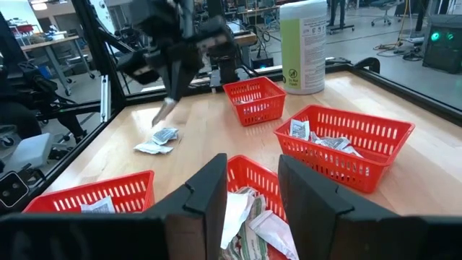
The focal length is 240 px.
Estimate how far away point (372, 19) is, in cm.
438.7
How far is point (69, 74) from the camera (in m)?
3.773
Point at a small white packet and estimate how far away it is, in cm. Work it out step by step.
Pixel: (299, 126)
Edge pixels: (290, 128), (309, 131)
Span in pixels = √((309 - 290)² + (131 - 128)²) = 19 px
Real span ≈ 2.7 cm
Depth = focal length · real span / span in pixels = 240 · 2.7 / 19 = 34.1 cm
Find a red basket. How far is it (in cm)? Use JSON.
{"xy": [377, 134], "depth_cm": 34.5}
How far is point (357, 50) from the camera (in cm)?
284.7
